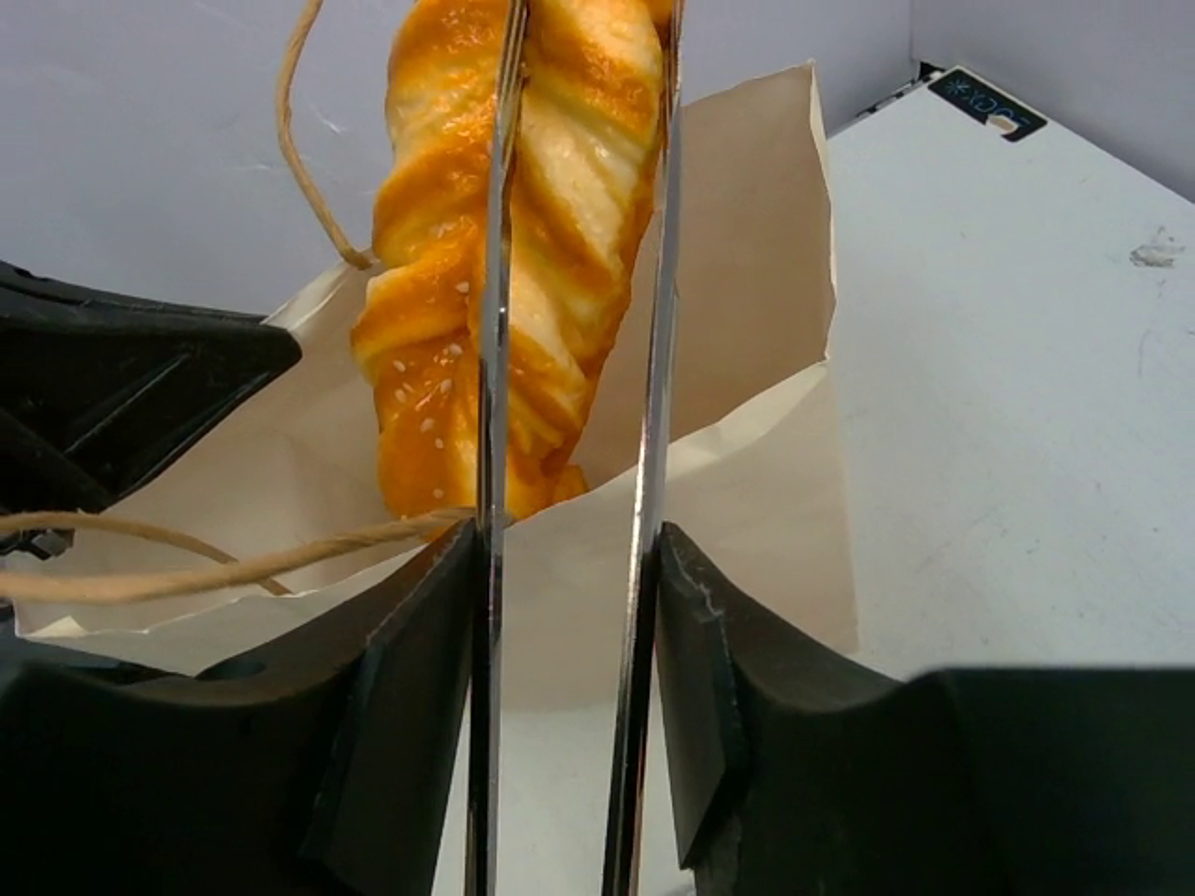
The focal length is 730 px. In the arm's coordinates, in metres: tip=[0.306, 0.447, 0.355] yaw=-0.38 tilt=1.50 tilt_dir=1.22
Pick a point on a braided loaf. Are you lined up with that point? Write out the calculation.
Braided loaf: pixel (587, 140)
Where the gripper would land if lowered straight down: (758, 809)
Error right in the image ≈ 0.011 m (measured in the arm's xy plane; from this camera angle, the point appears left of the landing spot)
Error up in the image ≈ 0.093 m
Image right, in the arm's axes = (cos(yaw), sin(yaw)) = (cos(-0.38), sin(-0.38)) = (0.929, -0.371)
Image up, in the arm's axes = (-sin(yaw), cos(yaw)) = (0.371, 0.929)
Move = error right * image right + error up * image up = 0.011 * (0.929, -0.371) + 0.093 * (0.371, 0.929) = (0.045, 0.082) m
Target = tip + move = (0.306, 0.447) + (0.045, 0.082) = (0.351, 0.529) m
Length of the move = sqrt(0.045^2 + 0.082^2) = 0.094 m
Lined up (within 0.02 m)? 0.094 >= 0.02, so no
